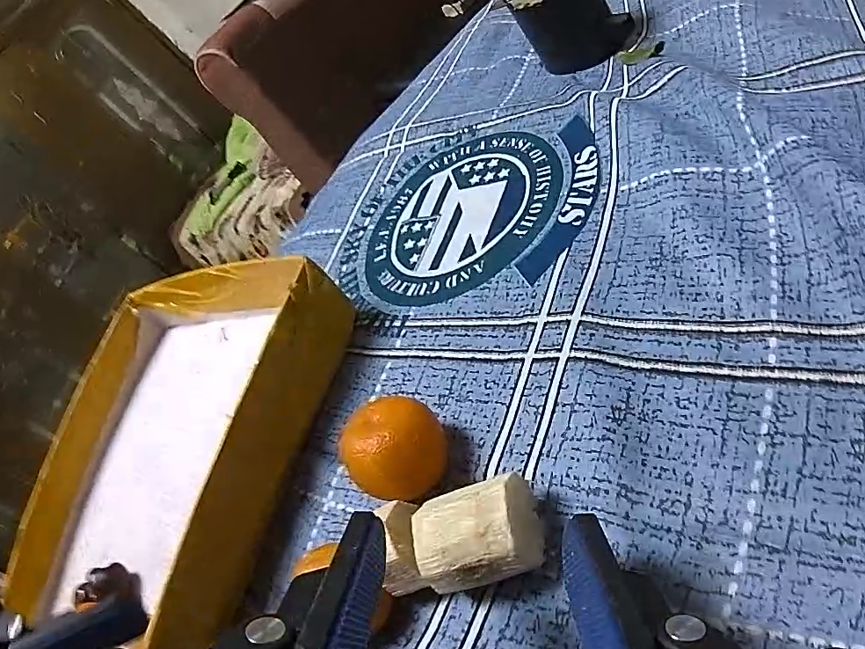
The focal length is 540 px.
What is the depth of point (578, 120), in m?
0.24
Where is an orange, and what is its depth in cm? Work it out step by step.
Position in the image: (390, 440)
Endpoints: (338, 448), (447, 448)
Apparent size = 447 − 338 = 109 px
Physical size ≈ 3.6 cm
Distance from the camera = focal length × physical size / apparent size = 540 × 3.6 / 109 = 17.8 cm
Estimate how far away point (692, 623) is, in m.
0.08
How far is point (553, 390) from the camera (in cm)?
17.3
